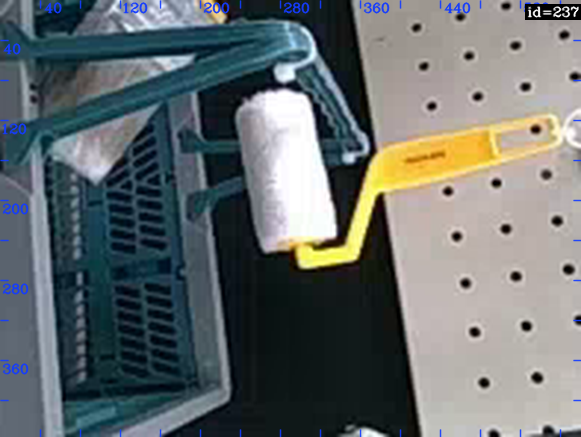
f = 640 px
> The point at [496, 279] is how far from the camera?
15.5 inches.
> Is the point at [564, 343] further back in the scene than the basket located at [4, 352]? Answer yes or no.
Yes.
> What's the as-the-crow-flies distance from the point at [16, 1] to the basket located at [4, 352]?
5.6 inches.
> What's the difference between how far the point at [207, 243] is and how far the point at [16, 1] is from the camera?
6.4 inches.
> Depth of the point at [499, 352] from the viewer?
15.2 inches.
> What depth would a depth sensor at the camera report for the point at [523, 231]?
15.5 inches.
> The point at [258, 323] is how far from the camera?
18.6 inches.
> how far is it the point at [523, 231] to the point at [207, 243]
7.6 inches.
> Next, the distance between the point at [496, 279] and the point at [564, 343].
2.0 inches.
